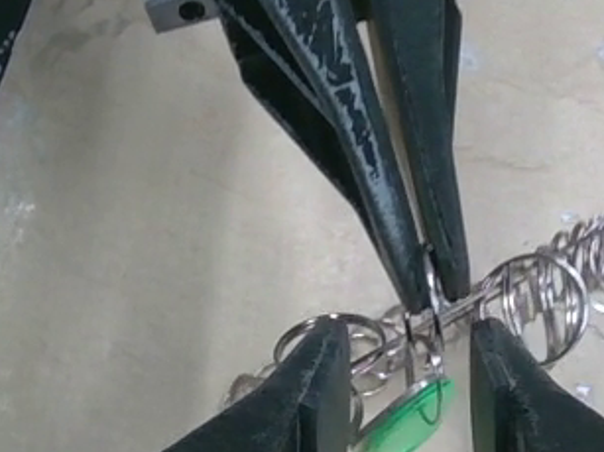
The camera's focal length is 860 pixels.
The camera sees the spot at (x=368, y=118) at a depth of 5.9 inches.
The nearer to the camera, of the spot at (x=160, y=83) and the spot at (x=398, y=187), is the spot at (x=398, y=187).
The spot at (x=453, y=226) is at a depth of 6.1 inches.
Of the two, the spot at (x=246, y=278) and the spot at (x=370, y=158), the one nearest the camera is the spot at (x=370, y=158).
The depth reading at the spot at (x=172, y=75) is 13.9 inches.
